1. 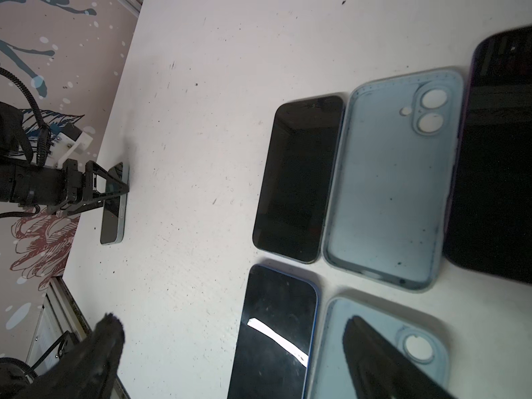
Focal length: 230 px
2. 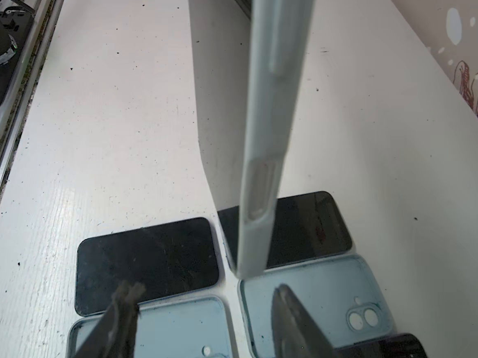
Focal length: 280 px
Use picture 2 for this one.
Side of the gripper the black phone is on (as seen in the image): left
